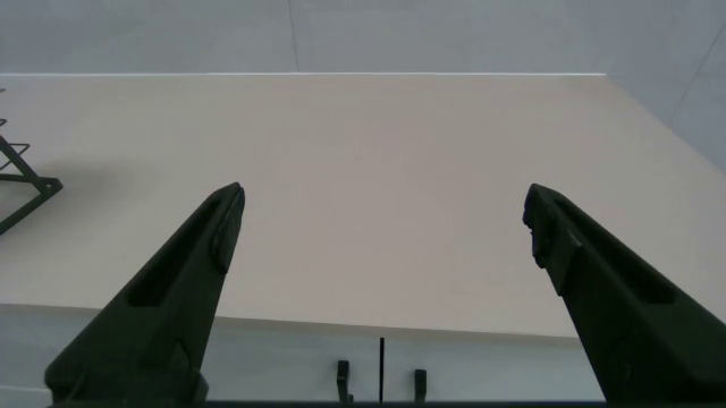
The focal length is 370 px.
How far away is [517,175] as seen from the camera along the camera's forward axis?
1.548 feet

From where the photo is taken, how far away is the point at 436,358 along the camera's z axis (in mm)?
370

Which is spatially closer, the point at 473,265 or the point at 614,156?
the point at 473,265

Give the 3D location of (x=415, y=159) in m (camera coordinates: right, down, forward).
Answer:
(0.074, -0.060, 0.501)

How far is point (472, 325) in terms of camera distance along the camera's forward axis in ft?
1.06

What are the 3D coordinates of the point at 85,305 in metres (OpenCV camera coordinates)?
(-0.265, 0.098, 0.355)

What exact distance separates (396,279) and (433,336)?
64 millimetres

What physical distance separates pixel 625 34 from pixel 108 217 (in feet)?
3.02

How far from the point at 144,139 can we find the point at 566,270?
1.990ft

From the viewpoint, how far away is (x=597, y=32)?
71.0cm

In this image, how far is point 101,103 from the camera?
2.121 ft

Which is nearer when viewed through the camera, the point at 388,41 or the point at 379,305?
the point at 379,305

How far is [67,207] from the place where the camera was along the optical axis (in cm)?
45.3

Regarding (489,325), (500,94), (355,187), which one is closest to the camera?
(489,325)

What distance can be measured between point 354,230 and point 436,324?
0.446ft

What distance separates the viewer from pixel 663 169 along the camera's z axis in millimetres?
476

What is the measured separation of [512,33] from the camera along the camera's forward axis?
723 millimetres

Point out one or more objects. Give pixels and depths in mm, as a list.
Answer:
- rack [23,187]: 477 mm
